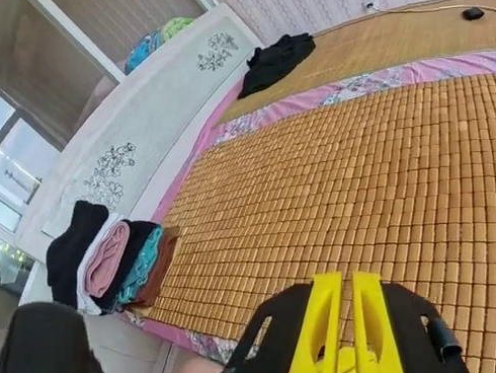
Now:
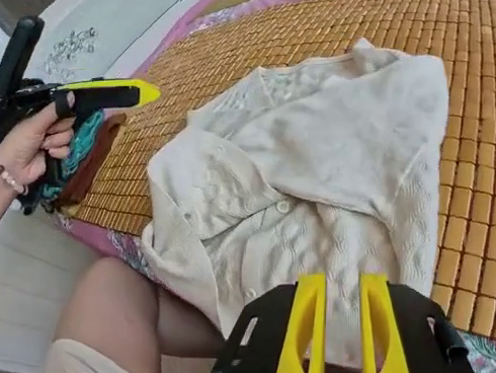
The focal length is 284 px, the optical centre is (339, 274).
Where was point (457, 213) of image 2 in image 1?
[448, 302]
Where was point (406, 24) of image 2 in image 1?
[398, 134]
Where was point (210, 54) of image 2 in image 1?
[242, 170]
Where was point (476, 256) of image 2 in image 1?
[463, 331]
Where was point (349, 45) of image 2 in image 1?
[356, 163]
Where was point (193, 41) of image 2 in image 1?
[223, 152]
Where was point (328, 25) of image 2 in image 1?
[336, 141]
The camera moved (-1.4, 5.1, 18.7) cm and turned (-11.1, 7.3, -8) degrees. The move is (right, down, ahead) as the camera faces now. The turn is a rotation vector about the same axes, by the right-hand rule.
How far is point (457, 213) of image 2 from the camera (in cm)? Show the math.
Match in image 1: (448, 302)
Lens distortion: too large to triangulate
Estimated depth ≈ 33.1 cm
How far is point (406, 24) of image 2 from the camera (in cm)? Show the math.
Match in image 1: (398, 134)
Lens distortion: too large to triangulate
Estimated depth ≈ 48.9 cm
